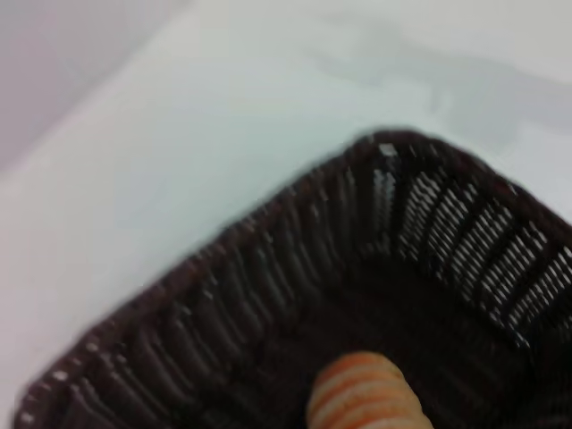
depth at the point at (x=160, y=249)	40.9 cm
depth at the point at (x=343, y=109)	48.1 cm
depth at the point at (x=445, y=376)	34.7 cm
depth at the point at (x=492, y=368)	34.9 cm
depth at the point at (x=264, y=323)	36.5 cm
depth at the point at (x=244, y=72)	51.0 cm
